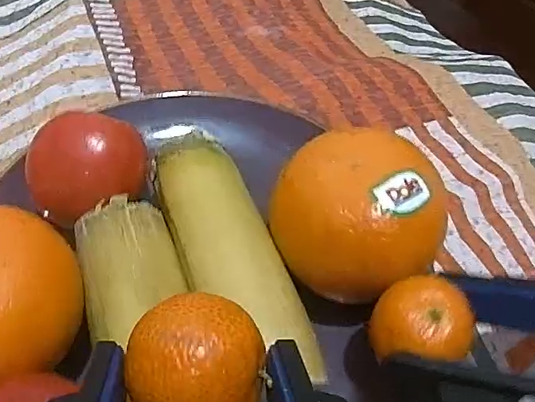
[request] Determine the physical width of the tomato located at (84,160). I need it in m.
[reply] 0.048 metres
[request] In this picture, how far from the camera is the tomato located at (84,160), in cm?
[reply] 17.8 centimetres
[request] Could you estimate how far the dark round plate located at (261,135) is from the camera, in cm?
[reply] 22.4 centimetres
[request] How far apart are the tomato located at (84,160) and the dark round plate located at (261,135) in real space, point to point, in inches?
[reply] 3.4 inches
